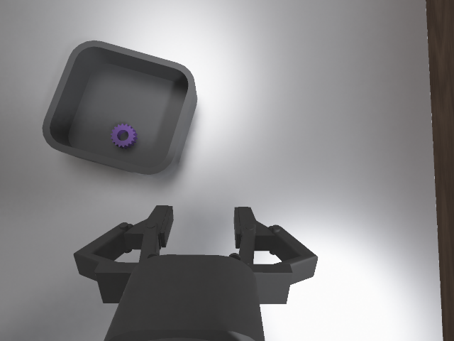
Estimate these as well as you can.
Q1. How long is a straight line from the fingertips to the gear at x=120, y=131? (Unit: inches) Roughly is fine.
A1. roughly 6 in

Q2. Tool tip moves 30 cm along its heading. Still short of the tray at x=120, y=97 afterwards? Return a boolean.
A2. false

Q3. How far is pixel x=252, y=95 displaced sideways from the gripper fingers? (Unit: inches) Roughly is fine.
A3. 2 in to the right

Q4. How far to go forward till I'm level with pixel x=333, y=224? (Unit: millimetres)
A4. roughly 83 mm

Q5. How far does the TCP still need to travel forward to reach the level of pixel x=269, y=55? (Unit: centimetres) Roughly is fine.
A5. roughly 19 cm

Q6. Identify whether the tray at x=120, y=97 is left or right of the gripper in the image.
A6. left

